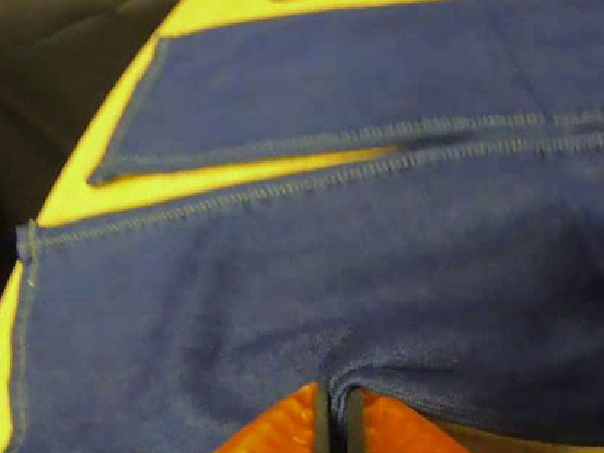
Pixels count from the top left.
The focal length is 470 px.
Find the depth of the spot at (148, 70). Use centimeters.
36.2 centimeters from the camera.
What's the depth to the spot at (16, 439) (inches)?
Somewhere near 6.9 inches.
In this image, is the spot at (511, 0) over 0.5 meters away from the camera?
no
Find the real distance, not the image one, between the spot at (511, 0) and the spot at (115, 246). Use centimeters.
Best guess: 36.8 centimeters.
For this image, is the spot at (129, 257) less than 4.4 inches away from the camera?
no
